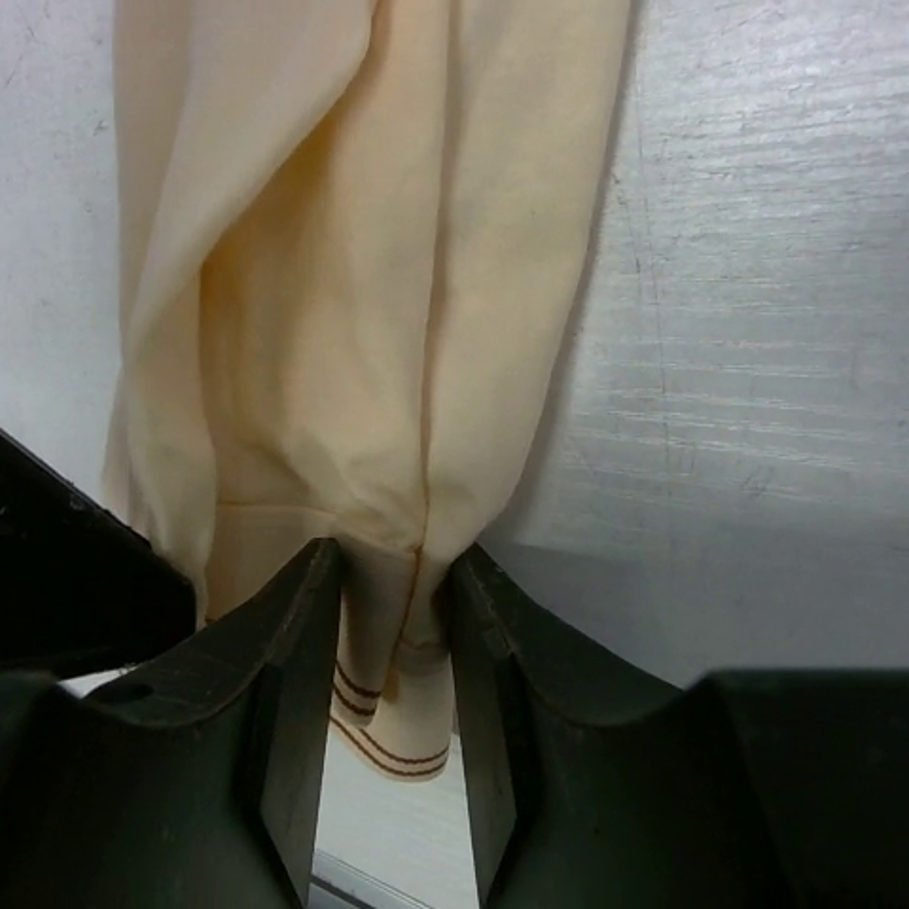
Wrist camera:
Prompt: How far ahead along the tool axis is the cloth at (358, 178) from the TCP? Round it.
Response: Approximately 3cm.

